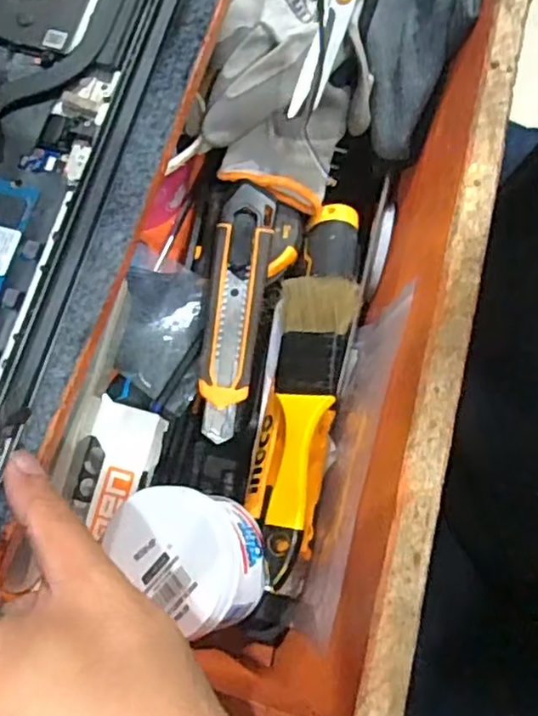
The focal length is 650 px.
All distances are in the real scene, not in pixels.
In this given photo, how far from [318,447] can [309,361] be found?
0.055 m

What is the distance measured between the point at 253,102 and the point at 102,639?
1.111ft

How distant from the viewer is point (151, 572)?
0.334 meters

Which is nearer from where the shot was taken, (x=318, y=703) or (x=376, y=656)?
(x=376, y=656)

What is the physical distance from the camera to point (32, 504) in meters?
0.223

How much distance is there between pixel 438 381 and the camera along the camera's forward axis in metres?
0.297

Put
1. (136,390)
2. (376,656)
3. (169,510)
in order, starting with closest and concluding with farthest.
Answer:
(376,656), (169,510), (136,390)

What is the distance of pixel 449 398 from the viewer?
0.295m

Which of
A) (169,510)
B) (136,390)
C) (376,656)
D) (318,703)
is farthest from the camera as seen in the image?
(136,390)

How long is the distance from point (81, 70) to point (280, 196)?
0.594 ft

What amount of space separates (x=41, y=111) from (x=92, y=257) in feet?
0.250

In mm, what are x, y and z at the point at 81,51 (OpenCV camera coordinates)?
(-93, -148, 302)

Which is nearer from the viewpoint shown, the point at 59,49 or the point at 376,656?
the point at 376,656

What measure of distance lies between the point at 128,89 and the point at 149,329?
0.554 feet

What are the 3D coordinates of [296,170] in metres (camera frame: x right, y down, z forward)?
(0.013, -0.127, 0.449)

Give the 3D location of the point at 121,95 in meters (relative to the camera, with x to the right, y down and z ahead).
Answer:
(-0.073, -0.126, 0.305)

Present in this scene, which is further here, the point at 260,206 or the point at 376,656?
the point at 260,206

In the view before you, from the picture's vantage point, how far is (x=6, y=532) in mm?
247

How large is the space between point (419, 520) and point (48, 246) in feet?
0.631

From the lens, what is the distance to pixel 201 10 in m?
0.340

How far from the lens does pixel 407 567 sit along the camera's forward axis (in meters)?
0.271

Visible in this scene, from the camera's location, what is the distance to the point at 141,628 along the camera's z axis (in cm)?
20.0

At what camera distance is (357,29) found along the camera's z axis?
435 mm
